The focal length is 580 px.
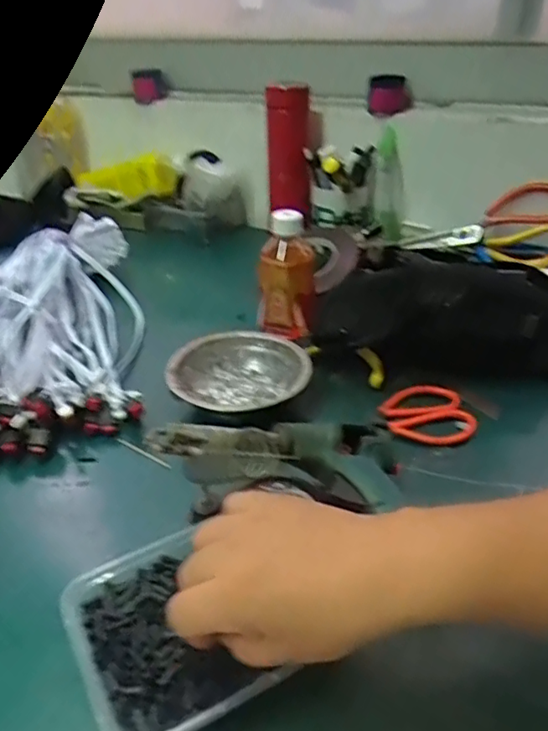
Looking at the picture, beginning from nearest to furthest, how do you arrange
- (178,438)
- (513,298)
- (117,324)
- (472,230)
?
(178,438) < (513,298) < (117,324) < (472,230)

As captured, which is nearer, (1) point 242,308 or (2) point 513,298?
(2) point 513,298

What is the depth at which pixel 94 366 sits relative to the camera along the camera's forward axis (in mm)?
564

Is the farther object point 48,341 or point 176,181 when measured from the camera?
point 176,181

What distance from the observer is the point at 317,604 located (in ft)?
0.844

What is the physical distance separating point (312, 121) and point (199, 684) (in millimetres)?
693

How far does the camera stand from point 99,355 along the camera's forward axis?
2.017ft

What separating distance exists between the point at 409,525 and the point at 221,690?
4.90 inches

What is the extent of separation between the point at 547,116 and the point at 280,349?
14.26 inches

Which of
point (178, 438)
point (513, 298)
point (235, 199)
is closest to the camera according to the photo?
point (178, 438)

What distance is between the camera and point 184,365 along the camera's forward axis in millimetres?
548

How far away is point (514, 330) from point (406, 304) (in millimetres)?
105

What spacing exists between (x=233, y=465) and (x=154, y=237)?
22.76 inches

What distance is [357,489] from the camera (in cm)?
39.8

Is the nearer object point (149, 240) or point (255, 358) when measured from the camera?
point (255, 358)

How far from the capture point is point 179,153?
0.898 metres

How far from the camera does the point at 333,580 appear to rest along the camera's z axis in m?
0.257

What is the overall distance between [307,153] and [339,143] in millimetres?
59

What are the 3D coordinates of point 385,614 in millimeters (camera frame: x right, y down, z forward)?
(50, 110, 258)

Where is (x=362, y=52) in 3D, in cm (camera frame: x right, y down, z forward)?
(10.7, -38.0, 70.7)

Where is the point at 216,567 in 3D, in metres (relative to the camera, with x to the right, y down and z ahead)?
(-0.028, 0.098, 0.283)

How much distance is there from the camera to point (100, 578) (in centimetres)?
34.9

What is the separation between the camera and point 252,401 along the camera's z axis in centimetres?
52.6
